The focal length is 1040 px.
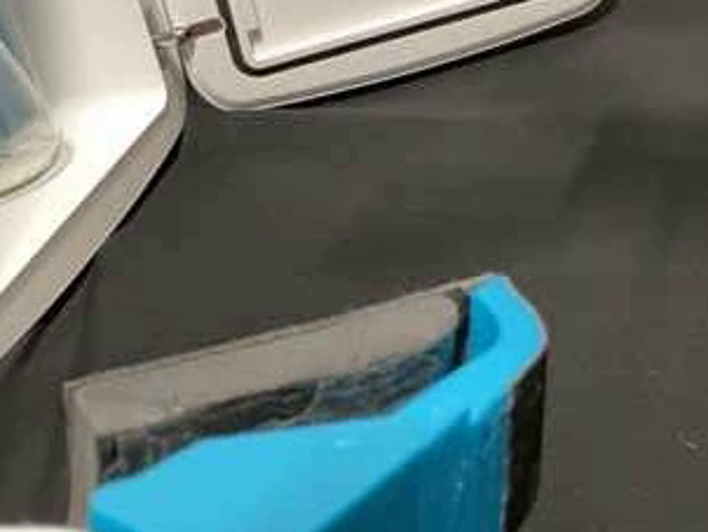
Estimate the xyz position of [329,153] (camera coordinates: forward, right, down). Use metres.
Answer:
(0.545, -0.013, -0.059)

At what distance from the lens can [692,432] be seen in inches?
12.60

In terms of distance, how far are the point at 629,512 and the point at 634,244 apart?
14.2 cm

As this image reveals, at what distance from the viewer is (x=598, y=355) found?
36.0 centimetres

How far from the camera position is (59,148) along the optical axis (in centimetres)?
55.2

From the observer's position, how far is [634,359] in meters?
0.35

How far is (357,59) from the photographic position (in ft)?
1.99

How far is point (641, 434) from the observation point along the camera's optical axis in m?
0.32

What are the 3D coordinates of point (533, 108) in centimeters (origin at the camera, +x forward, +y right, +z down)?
(54.0, 9.3, -8.2)

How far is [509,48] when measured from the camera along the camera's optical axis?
0.62 m

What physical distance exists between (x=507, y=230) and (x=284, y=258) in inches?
3.86

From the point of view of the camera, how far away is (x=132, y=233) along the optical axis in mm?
513

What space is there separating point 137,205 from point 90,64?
98 mm

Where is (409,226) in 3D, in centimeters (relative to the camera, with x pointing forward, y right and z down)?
(46.3, 2.5, -1.8)

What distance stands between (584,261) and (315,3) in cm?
26.0

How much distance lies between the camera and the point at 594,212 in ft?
1.44

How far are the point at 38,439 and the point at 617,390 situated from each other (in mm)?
205
